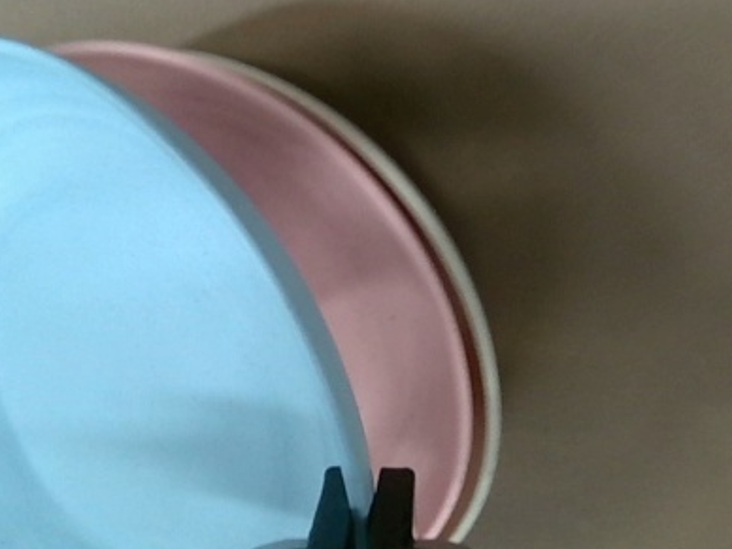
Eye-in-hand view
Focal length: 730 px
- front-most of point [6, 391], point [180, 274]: Point [180, 274].
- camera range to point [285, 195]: 21 centimetres.
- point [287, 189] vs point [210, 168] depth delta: 7 centimetres.
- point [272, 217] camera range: 21 centimetres.
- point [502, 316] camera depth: 22 centimetres.
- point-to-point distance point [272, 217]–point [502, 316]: 7 centimetres.
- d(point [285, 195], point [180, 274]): 4 centimetres.
